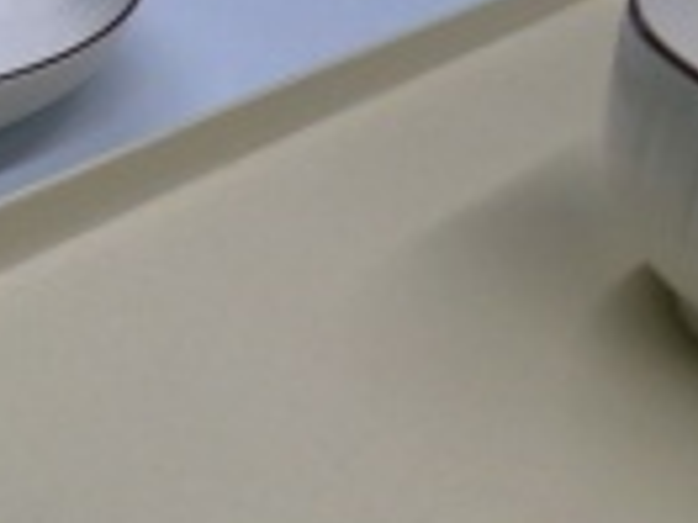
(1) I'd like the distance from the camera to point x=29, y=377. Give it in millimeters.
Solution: 207 millimeters
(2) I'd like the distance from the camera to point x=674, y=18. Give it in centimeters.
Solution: 25.8 centimeters
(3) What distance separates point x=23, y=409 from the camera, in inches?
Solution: 7.8 inches
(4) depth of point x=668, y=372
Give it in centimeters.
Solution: 24.1 centimeters
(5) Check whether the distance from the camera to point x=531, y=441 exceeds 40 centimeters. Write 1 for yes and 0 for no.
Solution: 0
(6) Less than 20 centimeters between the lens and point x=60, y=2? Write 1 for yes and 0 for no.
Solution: 0
